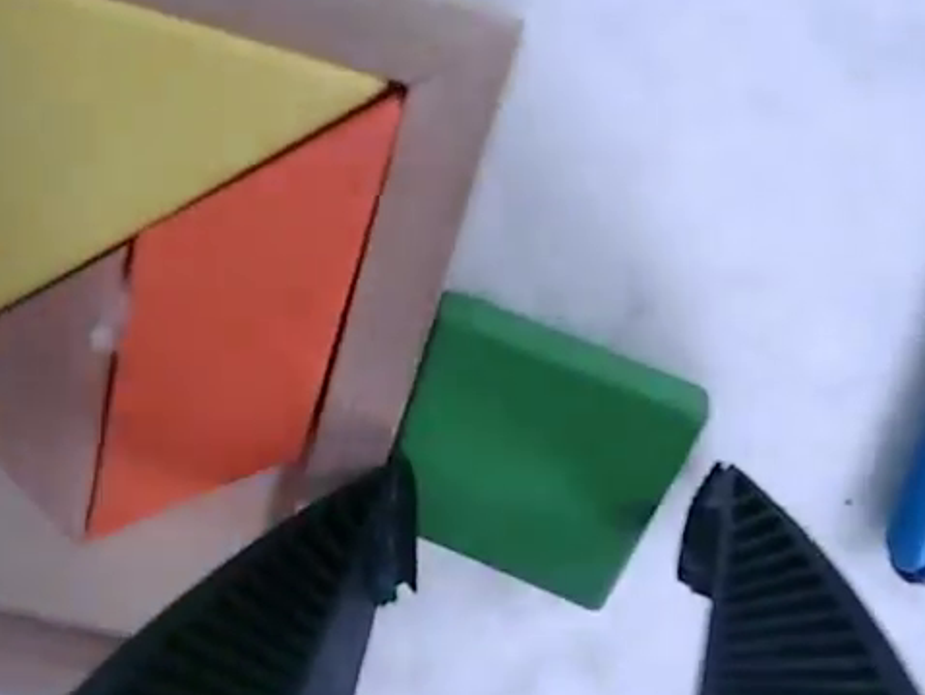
Measured across, the green square at (550, 440) comes to 4 cm.
The image puts the green square at (550, 440) at a depth of 12 cm.
